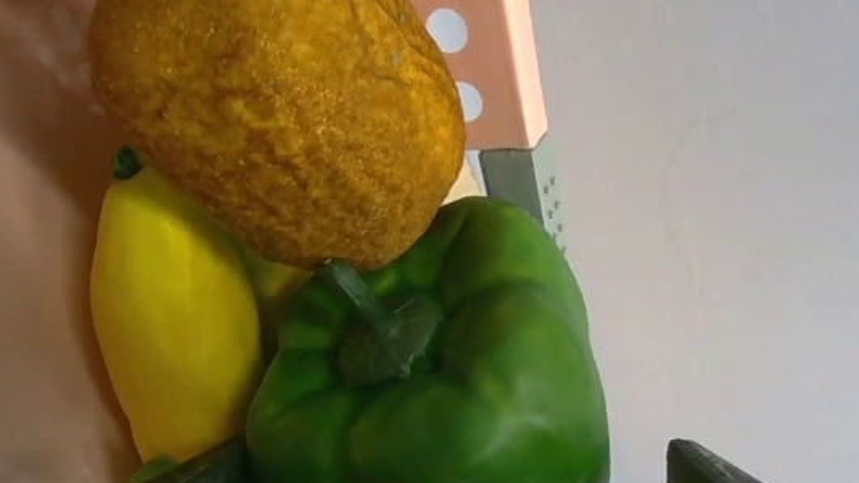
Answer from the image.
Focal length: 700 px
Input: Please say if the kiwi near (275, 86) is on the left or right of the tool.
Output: left
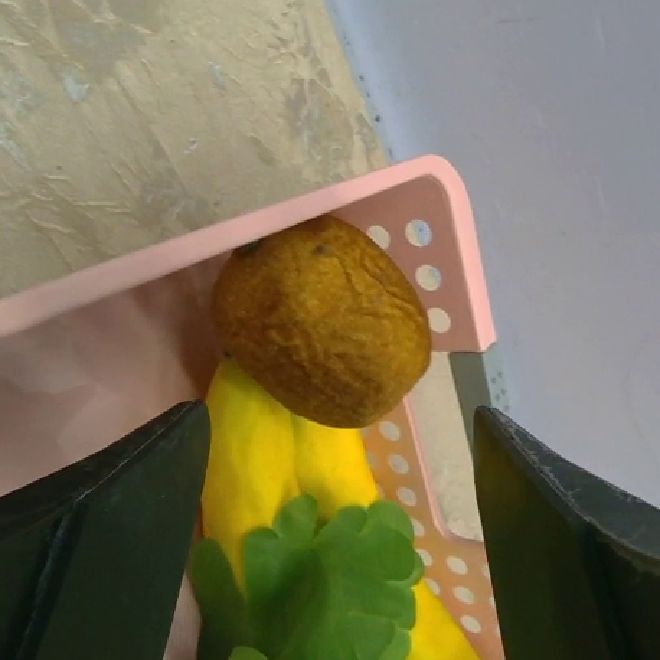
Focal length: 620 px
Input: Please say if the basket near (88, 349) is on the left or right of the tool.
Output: left
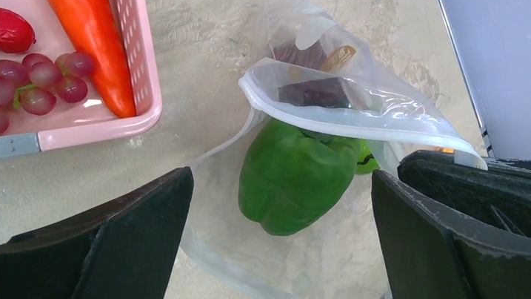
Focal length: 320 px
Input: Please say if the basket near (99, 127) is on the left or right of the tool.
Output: left
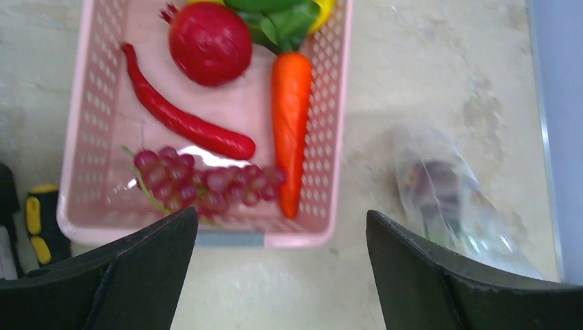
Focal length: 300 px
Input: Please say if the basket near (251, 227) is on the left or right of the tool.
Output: left
